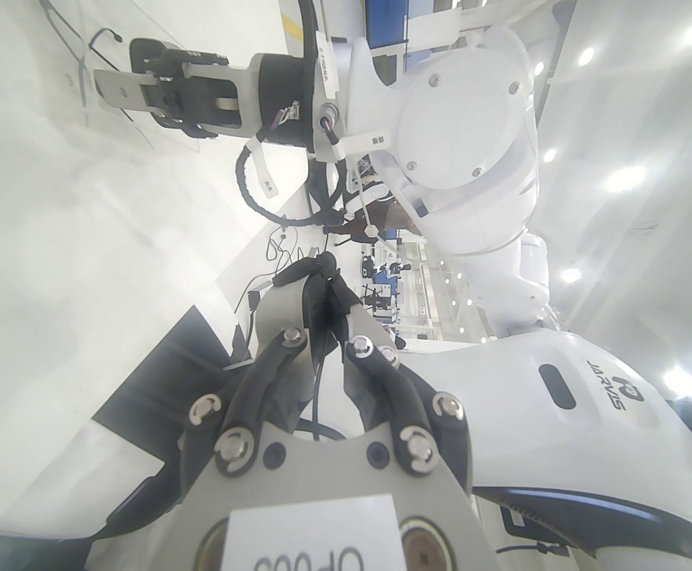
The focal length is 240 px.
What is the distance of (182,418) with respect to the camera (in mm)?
638

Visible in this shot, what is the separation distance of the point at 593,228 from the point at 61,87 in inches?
226.59

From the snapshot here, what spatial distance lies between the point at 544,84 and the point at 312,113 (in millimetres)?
6615

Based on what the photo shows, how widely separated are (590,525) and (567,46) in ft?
21.579

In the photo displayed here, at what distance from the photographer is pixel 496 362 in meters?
0.420

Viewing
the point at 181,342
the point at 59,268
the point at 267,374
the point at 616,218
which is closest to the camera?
the point at 267,374

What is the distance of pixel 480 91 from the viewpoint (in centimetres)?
14.0

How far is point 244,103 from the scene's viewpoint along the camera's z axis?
16.3cm

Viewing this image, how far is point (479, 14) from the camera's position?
452.7cm

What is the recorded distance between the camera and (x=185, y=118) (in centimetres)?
16.7

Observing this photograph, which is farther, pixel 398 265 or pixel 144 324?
pixel 398 265

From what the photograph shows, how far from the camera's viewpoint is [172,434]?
0.616 m

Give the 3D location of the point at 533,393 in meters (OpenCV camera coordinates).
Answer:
(0.301, 0.165, 0.362)

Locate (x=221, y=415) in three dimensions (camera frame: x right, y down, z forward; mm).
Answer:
(-33, 39, 71)

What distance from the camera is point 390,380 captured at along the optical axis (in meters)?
0.077

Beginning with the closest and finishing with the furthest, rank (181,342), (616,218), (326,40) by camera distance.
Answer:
1. (326,40)
2. (181,342)
3. (616,218)

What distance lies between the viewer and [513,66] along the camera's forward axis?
0.440 ft

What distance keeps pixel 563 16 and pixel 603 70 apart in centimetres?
126.9

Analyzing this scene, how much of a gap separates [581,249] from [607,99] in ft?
7.153

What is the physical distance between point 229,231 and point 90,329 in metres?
0.206

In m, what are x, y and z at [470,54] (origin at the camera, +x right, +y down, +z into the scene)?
(0.076, -0.126, 0.132)

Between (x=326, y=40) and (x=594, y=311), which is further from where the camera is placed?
(x=594, y=311)

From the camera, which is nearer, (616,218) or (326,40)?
(326,40)
